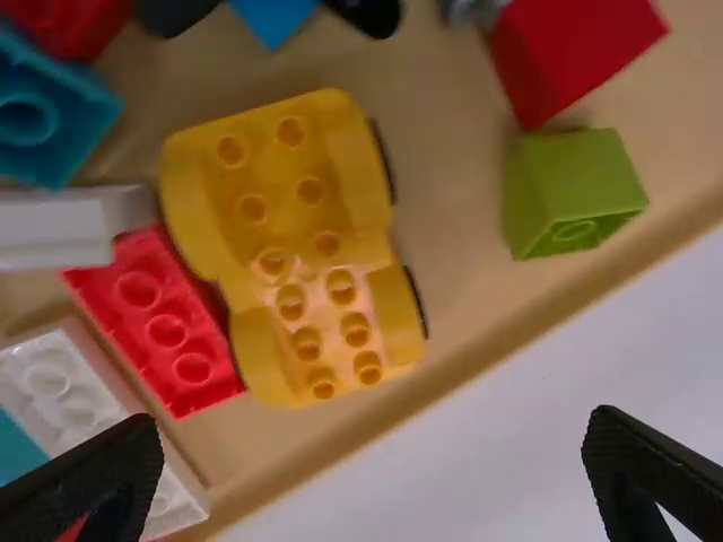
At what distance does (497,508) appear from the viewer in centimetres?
22.3

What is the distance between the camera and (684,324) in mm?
193

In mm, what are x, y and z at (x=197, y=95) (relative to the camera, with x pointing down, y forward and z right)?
(-52, 128, -51)

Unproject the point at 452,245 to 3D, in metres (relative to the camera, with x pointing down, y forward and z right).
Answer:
(-0.011, 0.158, 0.029)

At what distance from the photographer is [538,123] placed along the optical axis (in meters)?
0.13

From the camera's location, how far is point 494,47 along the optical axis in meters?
0.13

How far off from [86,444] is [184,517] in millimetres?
122

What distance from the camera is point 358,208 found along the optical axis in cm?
11.8

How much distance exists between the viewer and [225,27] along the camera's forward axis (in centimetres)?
12.2

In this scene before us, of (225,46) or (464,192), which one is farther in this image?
(464,192)

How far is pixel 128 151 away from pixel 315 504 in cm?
16.6

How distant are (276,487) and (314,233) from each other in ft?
0.41

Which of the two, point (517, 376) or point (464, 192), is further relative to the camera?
point (517, 376)

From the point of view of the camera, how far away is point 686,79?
145 mm

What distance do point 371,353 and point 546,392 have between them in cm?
10.0

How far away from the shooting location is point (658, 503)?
2.86 inches

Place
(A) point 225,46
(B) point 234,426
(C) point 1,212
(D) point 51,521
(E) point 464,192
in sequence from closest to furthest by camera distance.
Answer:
1. (D) point 51,521
2. (C) point 1,212
3. (A) point 225,46
4. (E) point 464,192
5. (B) point 234,426
